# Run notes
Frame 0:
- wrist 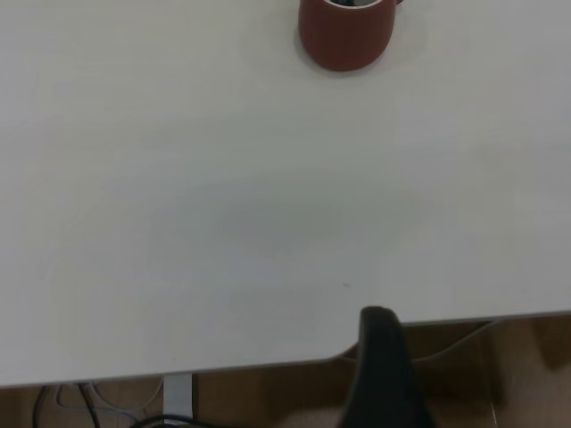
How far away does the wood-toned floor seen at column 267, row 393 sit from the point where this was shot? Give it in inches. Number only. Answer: 46.3
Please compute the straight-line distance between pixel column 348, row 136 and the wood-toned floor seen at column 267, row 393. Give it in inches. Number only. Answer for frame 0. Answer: 31.9
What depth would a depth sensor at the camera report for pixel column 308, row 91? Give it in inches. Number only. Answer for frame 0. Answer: 20.8
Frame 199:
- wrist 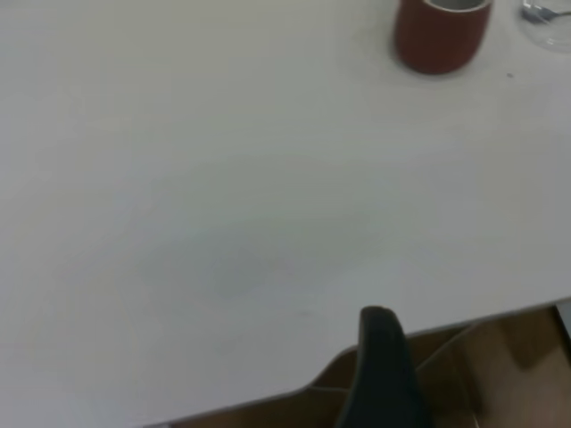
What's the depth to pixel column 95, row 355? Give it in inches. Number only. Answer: 17.5
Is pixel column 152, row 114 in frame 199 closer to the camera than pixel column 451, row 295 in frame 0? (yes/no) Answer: No
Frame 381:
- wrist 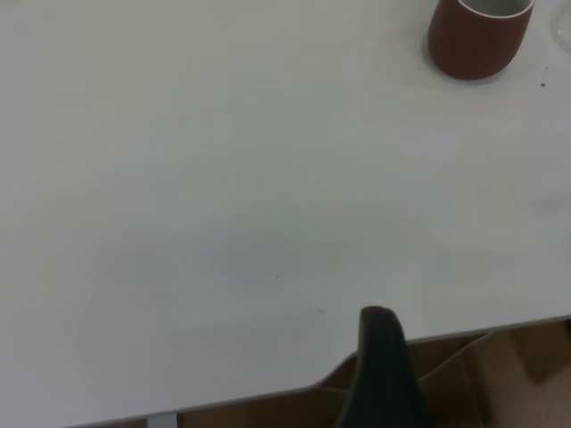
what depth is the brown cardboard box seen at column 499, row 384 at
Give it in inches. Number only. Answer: 47.7
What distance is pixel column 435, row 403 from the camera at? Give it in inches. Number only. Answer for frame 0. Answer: 46.5
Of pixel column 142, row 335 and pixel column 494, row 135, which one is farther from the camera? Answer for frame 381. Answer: pixel column 494, row 135
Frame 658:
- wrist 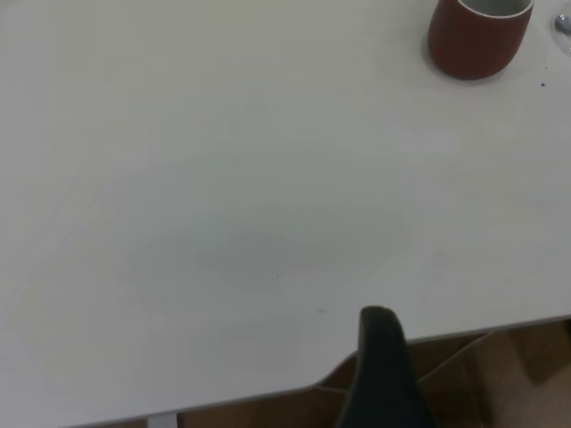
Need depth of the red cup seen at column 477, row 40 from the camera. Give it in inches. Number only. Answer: 20.3
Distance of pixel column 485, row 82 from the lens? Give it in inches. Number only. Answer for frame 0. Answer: 21.1
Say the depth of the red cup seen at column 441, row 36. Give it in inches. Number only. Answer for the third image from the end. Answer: 20.5
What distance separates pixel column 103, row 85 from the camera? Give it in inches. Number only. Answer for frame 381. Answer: 21.9
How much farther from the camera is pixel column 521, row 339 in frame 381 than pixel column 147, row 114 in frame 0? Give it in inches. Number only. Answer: 28.9
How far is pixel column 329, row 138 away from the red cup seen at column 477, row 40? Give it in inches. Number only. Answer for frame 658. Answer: 6.4
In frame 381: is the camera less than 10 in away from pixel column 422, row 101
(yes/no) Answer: No
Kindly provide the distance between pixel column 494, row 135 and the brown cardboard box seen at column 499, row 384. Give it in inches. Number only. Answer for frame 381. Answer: 33.2
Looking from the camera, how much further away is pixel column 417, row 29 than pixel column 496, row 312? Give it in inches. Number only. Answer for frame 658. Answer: 5.2
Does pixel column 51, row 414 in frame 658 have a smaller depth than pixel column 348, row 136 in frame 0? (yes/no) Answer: Yes
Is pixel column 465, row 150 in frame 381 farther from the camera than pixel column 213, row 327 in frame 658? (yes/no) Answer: Yes
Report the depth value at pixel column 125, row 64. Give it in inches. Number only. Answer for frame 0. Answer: 21.1
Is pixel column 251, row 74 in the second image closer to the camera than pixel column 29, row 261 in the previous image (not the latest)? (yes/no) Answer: No
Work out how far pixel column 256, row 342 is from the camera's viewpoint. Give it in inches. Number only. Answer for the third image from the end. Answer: 17.8
